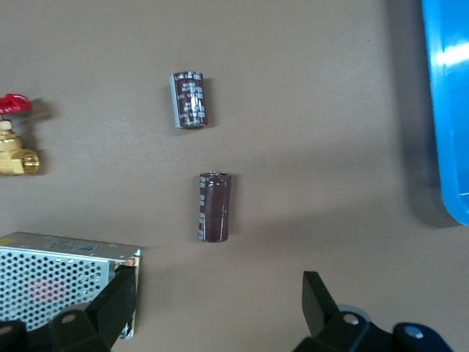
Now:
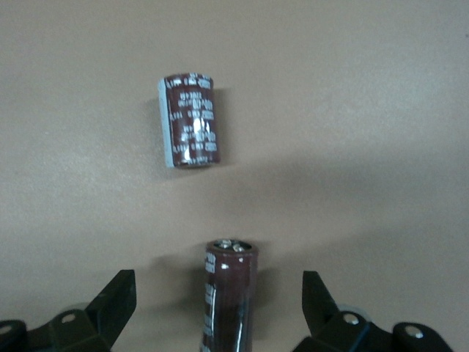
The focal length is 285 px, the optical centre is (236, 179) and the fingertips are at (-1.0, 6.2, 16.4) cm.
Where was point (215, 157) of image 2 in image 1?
[204, 120]
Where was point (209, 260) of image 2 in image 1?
[201, 181]
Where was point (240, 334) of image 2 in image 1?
[221, 224]
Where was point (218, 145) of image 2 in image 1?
[206, 113]
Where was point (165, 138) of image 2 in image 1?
[174, 109]
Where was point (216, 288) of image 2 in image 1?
[206, 196]
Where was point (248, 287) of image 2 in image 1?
[225, 196]
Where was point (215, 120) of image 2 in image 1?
[204, 99]
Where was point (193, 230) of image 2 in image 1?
[193, 167]
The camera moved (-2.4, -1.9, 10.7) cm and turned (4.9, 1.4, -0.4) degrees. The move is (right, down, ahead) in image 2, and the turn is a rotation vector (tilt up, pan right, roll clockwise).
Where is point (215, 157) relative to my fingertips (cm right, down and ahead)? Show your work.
In image 1: (204, 120)
Lens distortion: small, but the shift is too small to rely on once the turn is undone
Depth ≈ 14.8 cm
Right of the camera = (x − centre x) × depth / focal length = (215 − 236) × 14.8 / 285 = -1.1 cm
Down from the camera = (y − centre y) × depth / focal length = (157 − 179) × 14.8 / 285 = -1.1 cm
Offset = (right, down, depth) − fingertips = (-1.1, -1.1, 14.8) − (-1.0, 6.2, 16.4) = (-0.1, -7.3, -1.6) cm
Is that point where the fingertips would close? no
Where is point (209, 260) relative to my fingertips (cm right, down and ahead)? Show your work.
In image 1: (201, 181)
Lens distortion: small
Without the rotation = (201, 181) rotated by (-4.9, -1.4, 0.4) degrees = (194, 205)
Shift in y = 205 − 260 = -55 px
Pixels from centre = 205 − 179 = 26 px
Depth = (focal length × move down − pixels from centre × move ahead) / shift = (285 × (-1.9) − 26 × 10.7) / (-55) = (-541.5 − 278.2) / (-55) = -819.7 / (-55) = 14.9 cm
Right of the camera = (x − centre x) × depth / focal length = (209 − 236) × 14.9 / 285 = -1.4 cm
Down from the camera = (y − centre y) × depth / focal length = (260 − 179) × 14.9 / 285 = 4.2 cm
Offset = (right, down, depth) − fingertips = (-1.4, 4.2, 14.9) − (-1.0, 6.2, 16.4) = (-0.4, -2.0, -1.5) cm
Is that point where the fingertips would close? no
